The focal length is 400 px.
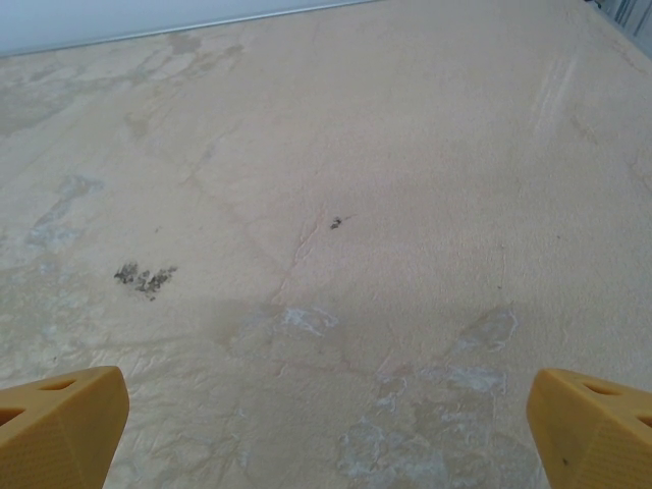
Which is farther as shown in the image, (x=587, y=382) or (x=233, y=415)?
(x=233, y=415)

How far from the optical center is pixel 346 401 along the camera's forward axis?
0.502 feet

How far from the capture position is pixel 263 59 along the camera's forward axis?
12.37 inches

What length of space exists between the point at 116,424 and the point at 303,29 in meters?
0.332

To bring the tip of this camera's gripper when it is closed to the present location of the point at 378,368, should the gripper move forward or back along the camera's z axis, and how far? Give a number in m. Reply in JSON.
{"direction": "forward", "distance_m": 0.066}

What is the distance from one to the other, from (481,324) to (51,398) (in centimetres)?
14.8

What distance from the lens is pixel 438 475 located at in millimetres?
135

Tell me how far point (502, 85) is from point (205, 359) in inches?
9.62

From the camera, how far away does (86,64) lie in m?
0.342

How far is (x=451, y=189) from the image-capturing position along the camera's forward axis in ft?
0.695

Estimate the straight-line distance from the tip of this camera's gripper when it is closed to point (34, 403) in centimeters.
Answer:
5.8

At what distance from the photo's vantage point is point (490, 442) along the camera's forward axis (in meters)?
0.139

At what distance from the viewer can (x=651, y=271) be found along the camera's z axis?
17.2 centimetres

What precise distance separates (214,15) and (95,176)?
216 millimetres

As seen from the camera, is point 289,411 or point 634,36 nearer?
point 289,411

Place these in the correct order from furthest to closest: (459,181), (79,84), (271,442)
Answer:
1. (79,84)
2. (459,181)
3. (271,442)

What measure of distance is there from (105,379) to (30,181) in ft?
0.750

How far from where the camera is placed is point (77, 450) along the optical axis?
3.10 inches

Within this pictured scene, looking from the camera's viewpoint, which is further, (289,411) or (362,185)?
(362,185)

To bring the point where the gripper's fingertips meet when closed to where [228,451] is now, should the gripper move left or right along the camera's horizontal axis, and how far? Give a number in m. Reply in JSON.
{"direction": "left", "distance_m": 0.036}

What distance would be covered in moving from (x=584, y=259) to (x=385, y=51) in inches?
8.18

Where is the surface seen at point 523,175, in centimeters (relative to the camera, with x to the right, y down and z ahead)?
(10.6, -3.5, 21.2)

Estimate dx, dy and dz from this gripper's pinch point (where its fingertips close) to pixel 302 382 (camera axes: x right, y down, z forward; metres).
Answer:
(-0.009, 0.022, 0.065)

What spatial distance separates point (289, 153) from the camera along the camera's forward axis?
0.798ft

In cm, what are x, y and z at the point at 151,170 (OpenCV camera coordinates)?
(-10.7, -4.4, 24.7)

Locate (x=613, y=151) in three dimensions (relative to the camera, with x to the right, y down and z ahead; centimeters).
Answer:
(15.8, -4.9, 21.6)

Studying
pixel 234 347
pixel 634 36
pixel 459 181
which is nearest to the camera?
pixel 234 347
